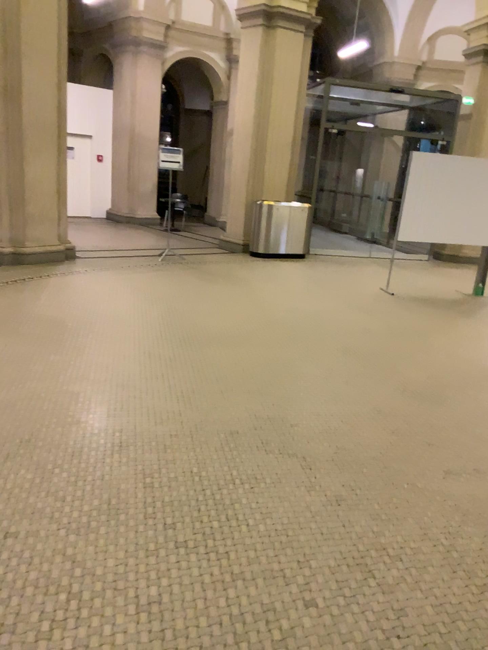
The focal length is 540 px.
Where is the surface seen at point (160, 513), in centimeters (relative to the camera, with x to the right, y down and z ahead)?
(-36, 85, 235)

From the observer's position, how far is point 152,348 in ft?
14.4

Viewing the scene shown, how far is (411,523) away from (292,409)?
1.22 metres

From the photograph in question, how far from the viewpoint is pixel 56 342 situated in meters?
4.32

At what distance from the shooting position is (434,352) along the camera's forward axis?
16.3 ft

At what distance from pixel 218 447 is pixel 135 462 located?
1.57 ft

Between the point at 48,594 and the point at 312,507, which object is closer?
the point at 48,594

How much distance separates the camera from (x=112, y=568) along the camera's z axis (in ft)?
6.55

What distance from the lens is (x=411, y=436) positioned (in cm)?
329

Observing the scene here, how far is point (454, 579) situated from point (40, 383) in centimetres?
267

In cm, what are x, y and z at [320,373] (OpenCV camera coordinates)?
(60, 43, 420)

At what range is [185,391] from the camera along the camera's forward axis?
3623mm

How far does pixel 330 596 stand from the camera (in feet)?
6.44

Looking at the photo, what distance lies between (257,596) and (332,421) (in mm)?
1598

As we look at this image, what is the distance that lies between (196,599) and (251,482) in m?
0.81

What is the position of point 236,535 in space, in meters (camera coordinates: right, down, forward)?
(-0.03, 0.91, 2.24)

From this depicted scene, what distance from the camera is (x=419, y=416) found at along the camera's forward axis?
11.8 feet

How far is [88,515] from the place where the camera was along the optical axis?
2.29m

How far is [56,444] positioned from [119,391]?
29.5 inches
